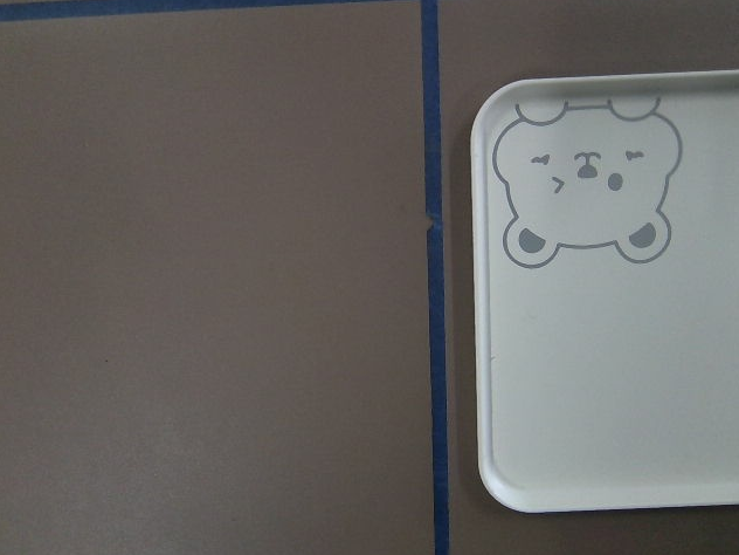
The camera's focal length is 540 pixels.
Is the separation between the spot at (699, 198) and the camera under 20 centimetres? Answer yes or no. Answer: no
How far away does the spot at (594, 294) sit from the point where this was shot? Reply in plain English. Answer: From where the picture was taken, the spot at (594, 294) is about 33.8 centimetres away.
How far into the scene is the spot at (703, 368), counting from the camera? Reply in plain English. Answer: From the viewpoint of this photo, the spot at (703, 368) is 34.1 centimetres away.
